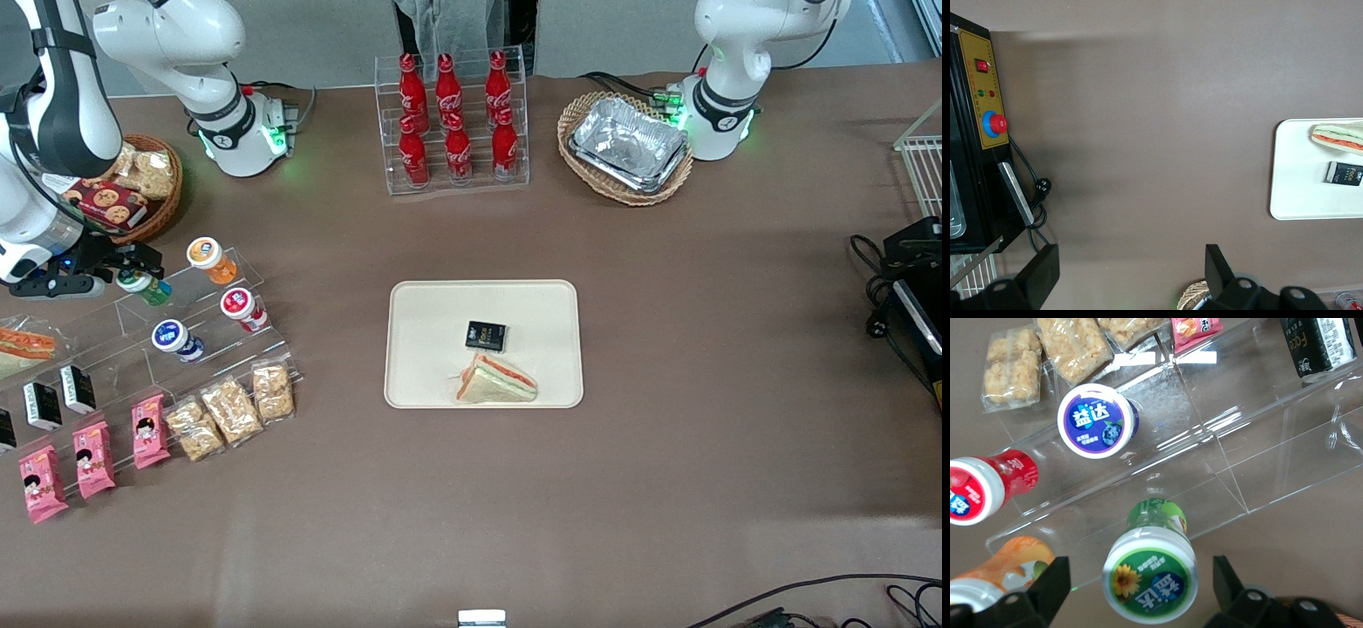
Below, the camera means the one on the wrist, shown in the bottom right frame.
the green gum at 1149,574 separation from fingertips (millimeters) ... 19
